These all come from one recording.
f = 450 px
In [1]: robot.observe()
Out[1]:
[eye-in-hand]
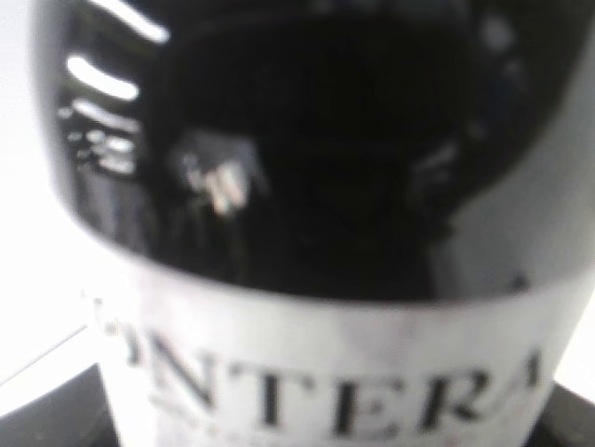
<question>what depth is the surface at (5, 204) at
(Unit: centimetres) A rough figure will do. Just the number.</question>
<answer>41</answer>
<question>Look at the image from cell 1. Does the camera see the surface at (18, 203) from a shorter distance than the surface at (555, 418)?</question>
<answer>no</answer>
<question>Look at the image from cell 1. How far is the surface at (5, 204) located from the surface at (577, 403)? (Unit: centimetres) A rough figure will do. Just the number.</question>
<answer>46</answer>
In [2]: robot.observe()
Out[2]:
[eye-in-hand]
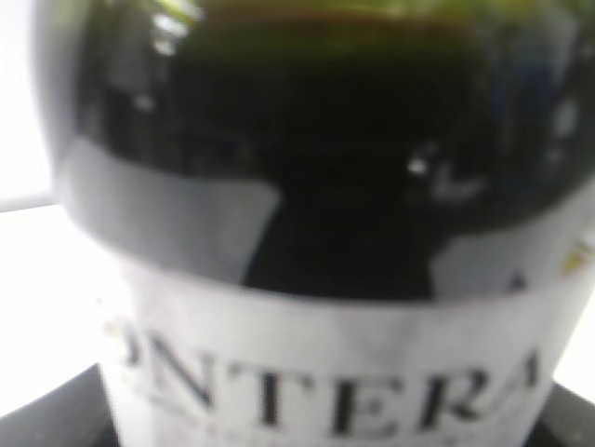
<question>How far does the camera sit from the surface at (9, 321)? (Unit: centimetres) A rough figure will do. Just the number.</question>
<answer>21</answer>
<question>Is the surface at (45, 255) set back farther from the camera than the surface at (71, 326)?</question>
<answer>yes</answer>
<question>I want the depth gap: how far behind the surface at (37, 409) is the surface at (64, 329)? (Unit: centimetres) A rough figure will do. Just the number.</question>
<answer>14</answer>
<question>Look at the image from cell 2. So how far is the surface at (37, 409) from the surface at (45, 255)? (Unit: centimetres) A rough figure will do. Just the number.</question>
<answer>21</answer>
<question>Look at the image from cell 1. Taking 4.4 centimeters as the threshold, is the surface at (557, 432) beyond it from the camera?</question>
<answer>yes</answer>
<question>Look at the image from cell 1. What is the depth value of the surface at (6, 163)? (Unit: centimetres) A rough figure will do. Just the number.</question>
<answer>39</answer>
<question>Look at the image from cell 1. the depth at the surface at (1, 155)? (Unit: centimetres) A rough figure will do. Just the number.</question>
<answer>39</answer>
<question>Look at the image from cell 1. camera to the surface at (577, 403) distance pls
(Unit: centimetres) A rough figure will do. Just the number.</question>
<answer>7</answer>
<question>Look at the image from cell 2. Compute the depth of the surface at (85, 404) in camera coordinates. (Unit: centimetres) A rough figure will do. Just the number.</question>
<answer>7</answer>
